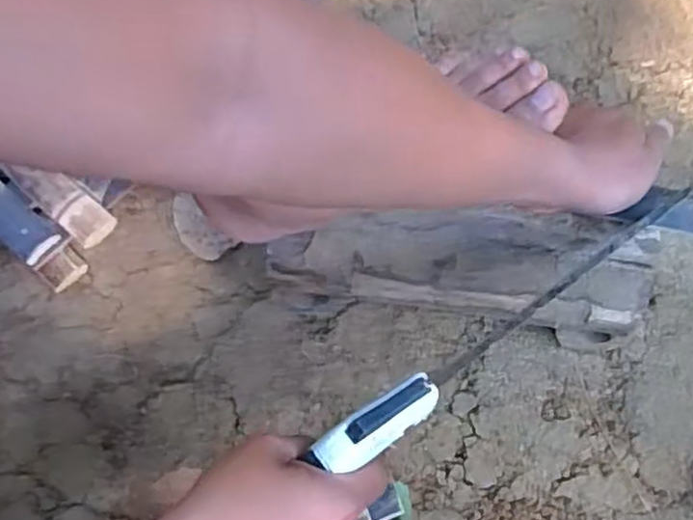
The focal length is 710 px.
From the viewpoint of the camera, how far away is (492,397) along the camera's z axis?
0.56m

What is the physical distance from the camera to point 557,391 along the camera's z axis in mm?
553

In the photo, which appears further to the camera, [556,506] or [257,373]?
[257,373]

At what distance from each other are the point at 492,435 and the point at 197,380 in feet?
0.80

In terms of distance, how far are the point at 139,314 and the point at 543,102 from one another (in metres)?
0.38

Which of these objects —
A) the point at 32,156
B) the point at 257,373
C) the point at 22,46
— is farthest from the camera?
the point at 257,373

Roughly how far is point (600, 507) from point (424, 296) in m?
0.21

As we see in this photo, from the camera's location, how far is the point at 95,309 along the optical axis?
0.64 metres

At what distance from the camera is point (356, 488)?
39.4cm

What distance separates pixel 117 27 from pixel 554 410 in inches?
17.15

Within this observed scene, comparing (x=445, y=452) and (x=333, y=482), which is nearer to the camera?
(x=333, y=482)

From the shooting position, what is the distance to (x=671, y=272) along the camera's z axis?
597 mm

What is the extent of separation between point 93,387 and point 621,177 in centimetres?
43.8

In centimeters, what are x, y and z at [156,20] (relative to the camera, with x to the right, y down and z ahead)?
(-5.5, -7.0, 23.8)

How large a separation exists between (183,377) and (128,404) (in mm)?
47

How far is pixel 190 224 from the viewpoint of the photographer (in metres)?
0.65

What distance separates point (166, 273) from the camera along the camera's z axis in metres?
0.65

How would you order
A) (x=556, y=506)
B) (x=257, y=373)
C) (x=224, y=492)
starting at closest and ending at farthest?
(x=224, y=492), (x=556, y=506), (x=257, y=373)

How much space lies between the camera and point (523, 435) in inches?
21.23

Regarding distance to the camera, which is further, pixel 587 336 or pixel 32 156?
pixel 587 336

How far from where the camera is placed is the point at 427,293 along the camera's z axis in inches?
21.67

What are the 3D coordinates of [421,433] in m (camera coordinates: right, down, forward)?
(0.059, 0.138, 0.549)

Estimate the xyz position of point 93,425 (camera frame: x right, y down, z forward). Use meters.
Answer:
(-0.198, 0.134, 0.589)
